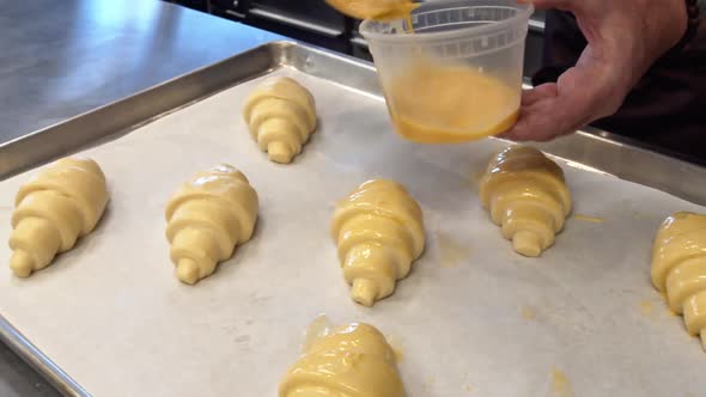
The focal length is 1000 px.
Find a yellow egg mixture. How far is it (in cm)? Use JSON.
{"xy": [450, 104], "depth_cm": 75.7}
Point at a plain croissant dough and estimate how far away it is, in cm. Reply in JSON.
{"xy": [377, 238], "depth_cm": 76.2}
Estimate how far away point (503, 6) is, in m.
0.795
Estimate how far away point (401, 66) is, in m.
0.761
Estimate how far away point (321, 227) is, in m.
0.835
